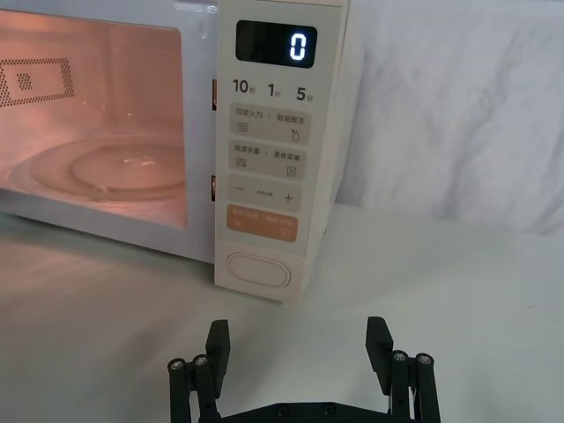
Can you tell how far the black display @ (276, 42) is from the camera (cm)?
21.7 cm or so.
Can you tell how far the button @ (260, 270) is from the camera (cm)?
29.5 cm or so.
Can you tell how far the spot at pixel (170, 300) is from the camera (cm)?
31.2 cm or so.
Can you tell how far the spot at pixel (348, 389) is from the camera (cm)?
25.1 cm or so.
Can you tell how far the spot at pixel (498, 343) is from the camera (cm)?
30.5 cm or so.
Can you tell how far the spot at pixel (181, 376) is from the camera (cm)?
14.1 cm or so.
